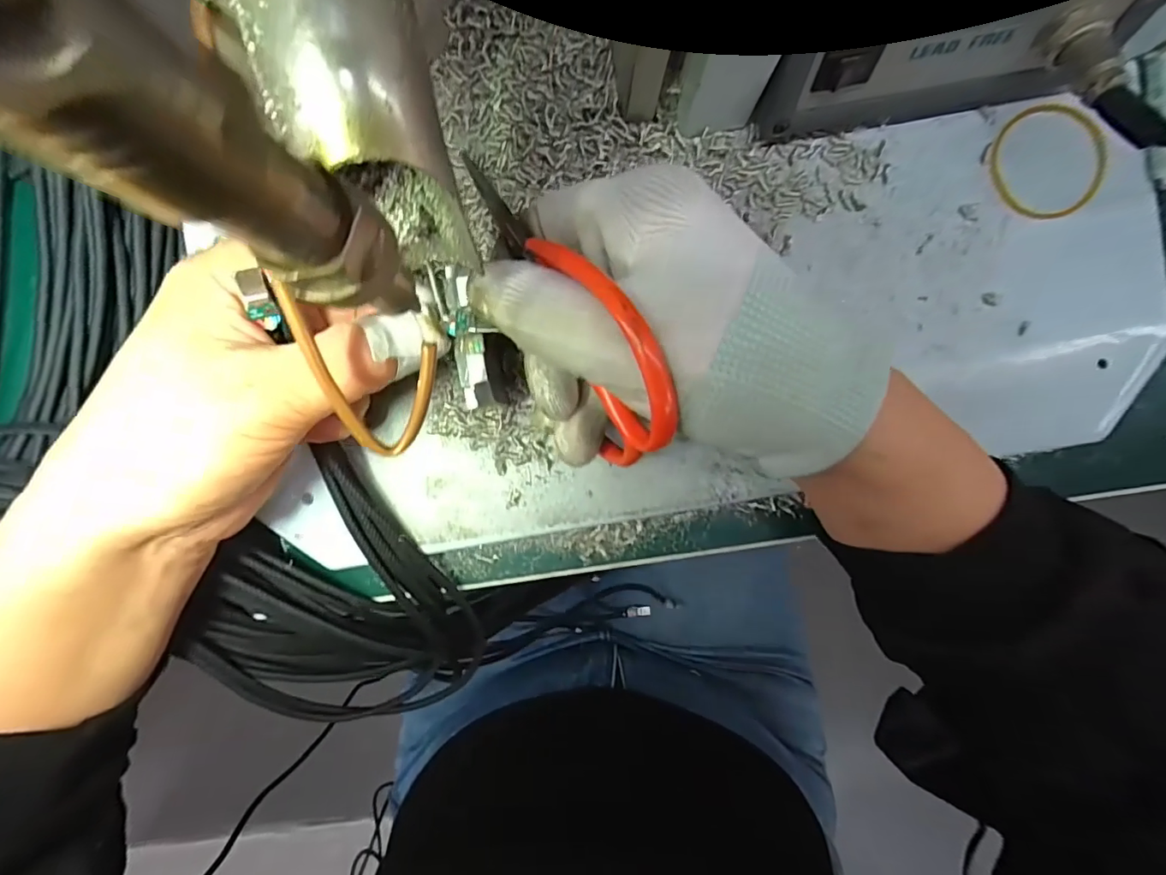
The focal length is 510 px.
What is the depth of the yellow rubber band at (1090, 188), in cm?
21.0
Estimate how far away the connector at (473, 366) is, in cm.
17.3
